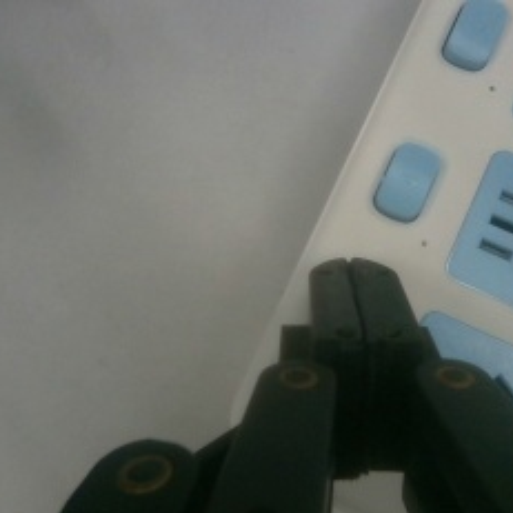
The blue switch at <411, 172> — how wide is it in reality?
1.1 cm
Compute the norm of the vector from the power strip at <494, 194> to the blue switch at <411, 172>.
2.0 cm
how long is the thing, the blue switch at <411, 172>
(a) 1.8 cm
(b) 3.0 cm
a
